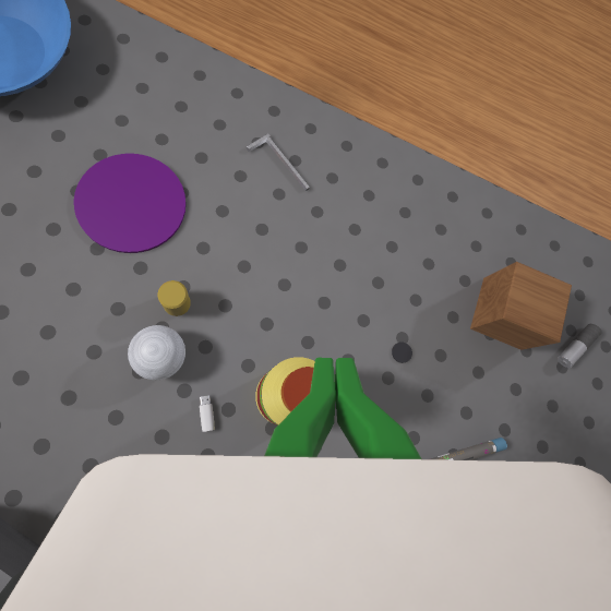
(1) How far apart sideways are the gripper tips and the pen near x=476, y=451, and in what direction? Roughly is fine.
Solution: 13 cm right.
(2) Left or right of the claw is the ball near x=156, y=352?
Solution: Left.
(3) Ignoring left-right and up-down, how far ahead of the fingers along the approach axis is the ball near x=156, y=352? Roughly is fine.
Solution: 13 cm.
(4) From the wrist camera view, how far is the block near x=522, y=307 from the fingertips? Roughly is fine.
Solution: 26 cm.
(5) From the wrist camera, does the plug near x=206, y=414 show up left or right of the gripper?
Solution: Left.
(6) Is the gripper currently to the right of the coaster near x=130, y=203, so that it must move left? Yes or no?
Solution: Yes.
